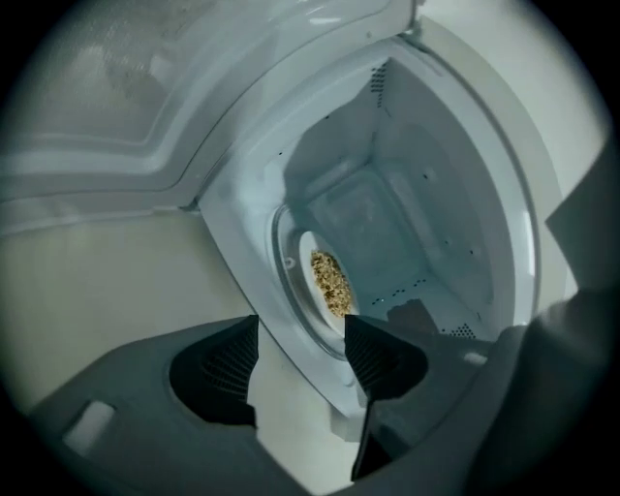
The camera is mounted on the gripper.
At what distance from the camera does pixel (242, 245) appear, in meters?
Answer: 0.124
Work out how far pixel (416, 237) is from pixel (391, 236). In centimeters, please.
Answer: 5.3
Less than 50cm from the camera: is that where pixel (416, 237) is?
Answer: yes
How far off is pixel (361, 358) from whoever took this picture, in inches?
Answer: 2.9
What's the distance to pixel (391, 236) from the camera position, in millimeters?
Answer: 304
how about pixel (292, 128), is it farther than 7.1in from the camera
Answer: no
